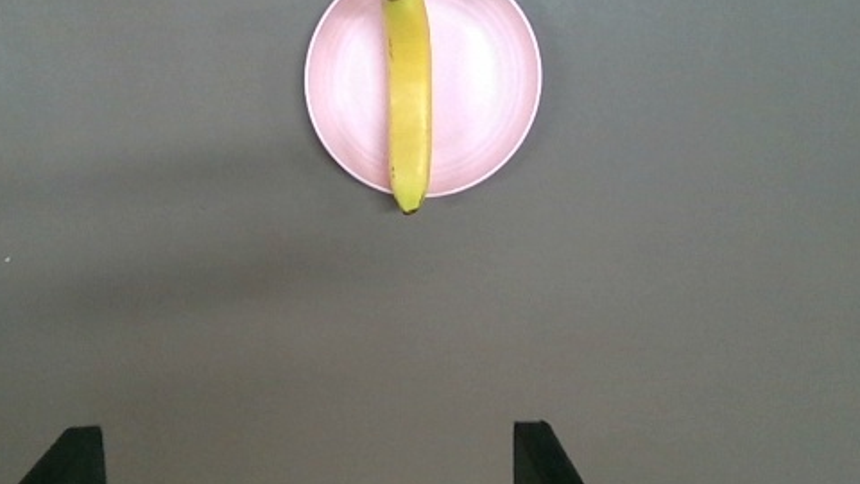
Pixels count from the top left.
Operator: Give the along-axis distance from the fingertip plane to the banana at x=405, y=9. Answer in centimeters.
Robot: I'd say 37.1 centimeters.
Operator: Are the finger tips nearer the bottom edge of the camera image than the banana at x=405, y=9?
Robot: Yes.
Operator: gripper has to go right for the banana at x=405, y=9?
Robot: Yes
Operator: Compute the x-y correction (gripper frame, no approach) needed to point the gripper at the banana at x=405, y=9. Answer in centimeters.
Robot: Move the gripper 5.2 centimeters right and 14.6 centimeters up.
